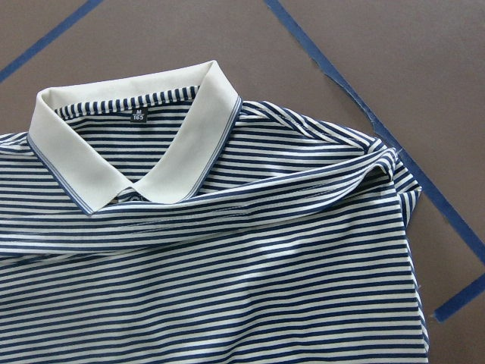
The collar seen at (88, 178) is roughly 109 millimeters across.
The overall length of the collar seen at (88, 178) works out to 164 millimeters.
From the lens, the shirt seen at (187, 223) is about 278 millimeters away.
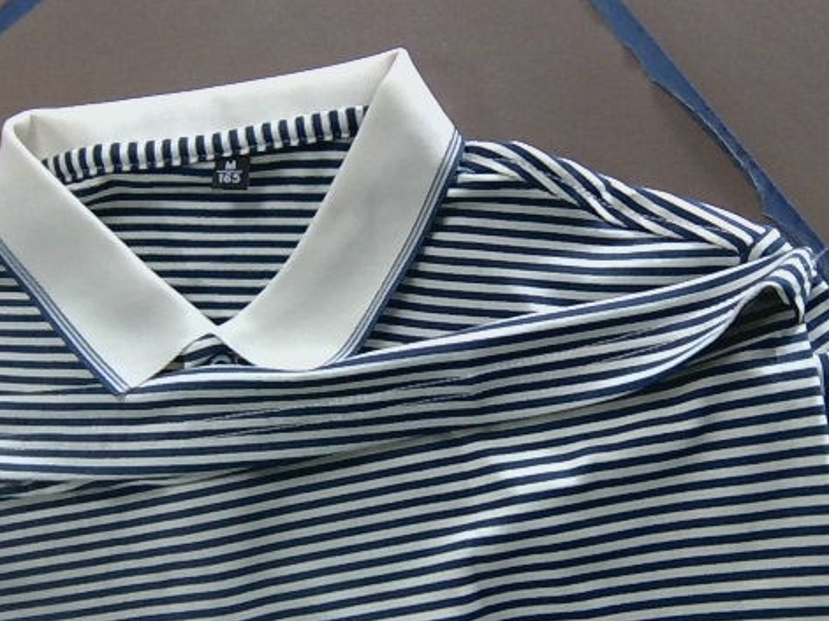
From the lens, the shirt seen at (335, 444) is about 290 millimeters away.
